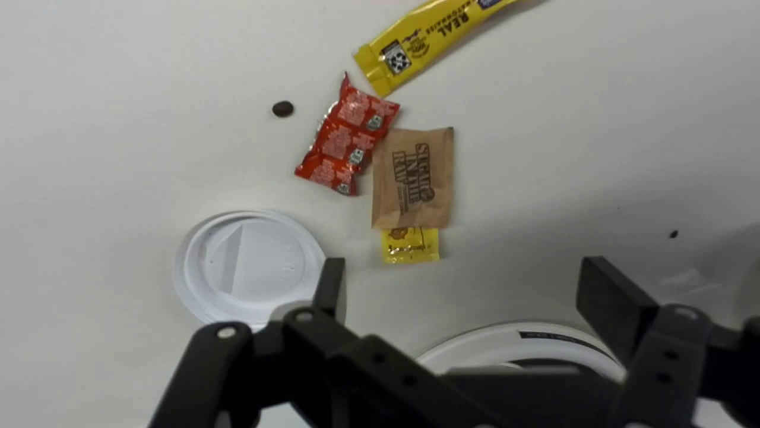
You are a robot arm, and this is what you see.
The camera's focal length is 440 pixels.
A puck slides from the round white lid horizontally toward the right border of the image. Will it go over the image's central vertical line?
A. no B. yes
B
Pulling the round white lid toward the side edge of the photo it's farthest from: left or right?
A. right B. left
A
